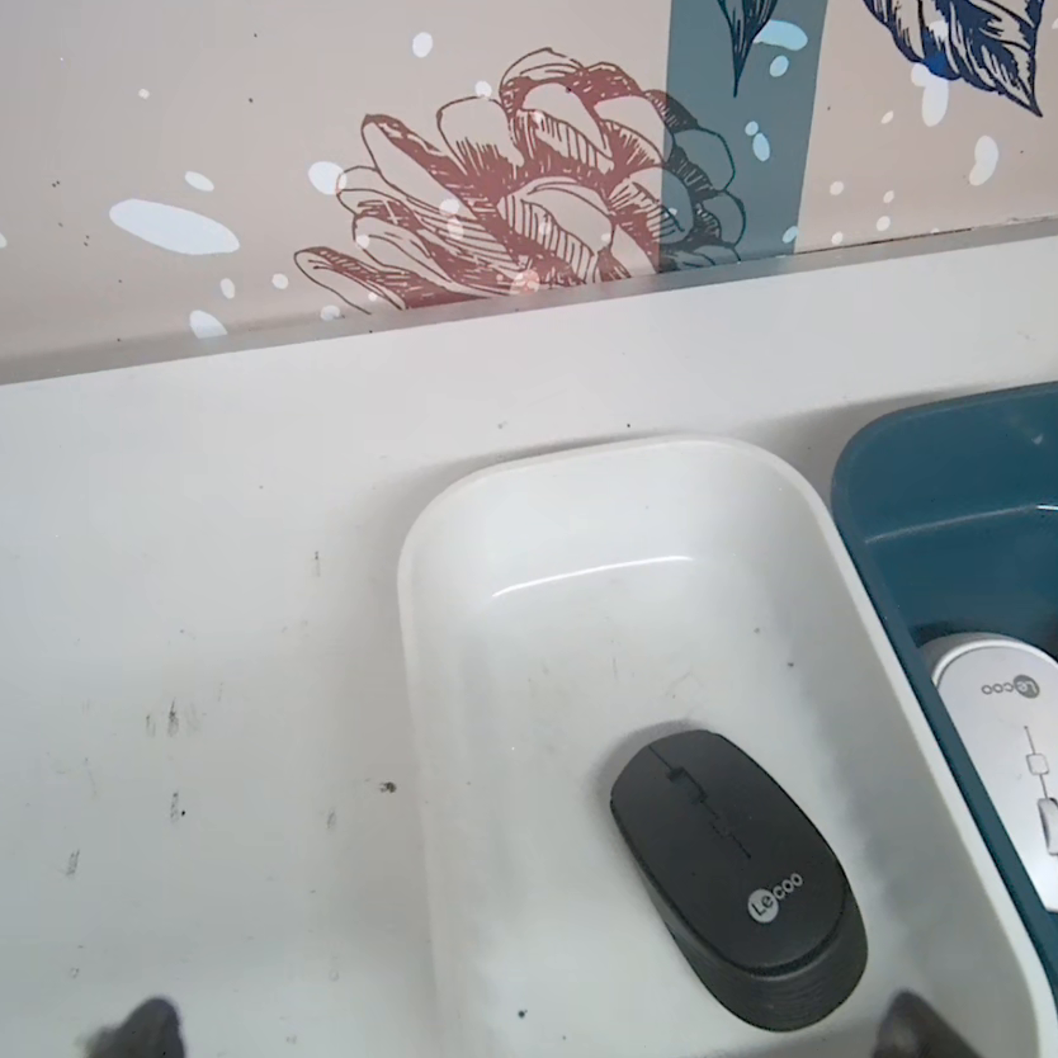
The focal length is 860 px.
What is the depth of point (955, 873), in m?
0.257
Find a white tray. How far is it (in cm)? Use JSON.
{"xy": [633, 594], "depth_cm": 37.8}
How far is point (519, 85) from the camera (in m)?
0.453
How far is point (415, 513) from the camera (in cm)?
41.5
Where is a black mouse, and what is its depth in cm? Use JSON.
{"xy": [735, 859], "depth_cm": 28.3}
